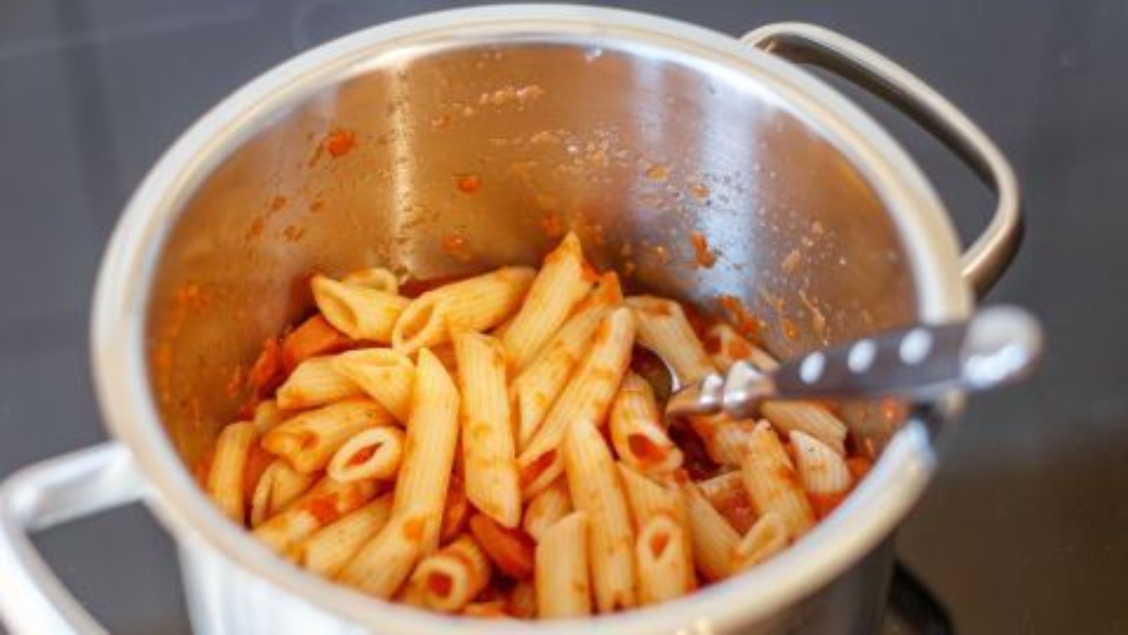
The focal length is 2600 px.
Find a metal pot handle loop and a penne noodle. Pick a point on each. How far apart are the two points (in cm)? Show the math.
Metal pot handle loop: at (927, 118), depth ~ 69.8 cm
Penne noodle: at (414, 485), depth ~ 66.8 cm
Gap in the image plane ~ 16.7 cm
Depth gap = 69.8 - 66.8 = 3.0 cm
Distance = sqrt(gap in the image plane**2 + depth gap**2) = sqrt(16.7**2 + 3.0**2) = 17.0 cm
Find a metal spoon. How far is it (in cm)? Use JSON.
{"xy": [880, 368], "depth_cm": 59.0}
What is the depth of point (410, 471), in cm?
67.1
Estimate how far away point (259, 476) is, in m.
0.692
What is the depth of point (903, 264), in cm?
63.7
